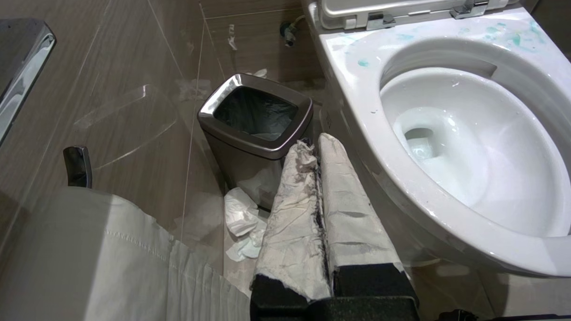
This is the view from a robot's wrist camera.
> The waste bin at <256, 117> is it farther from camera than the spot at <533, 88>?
Yes.
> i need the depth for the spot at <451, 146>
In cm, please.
~67.2 centimeters.
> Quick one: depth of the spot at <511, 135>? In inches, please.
~23.2 inches.
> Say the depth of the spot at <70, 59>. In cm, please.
~32.6 centimeters.
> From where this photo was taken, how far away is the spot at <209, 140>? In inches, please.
~29.1 inches.
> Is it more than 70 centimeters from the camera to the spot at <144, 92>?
No.
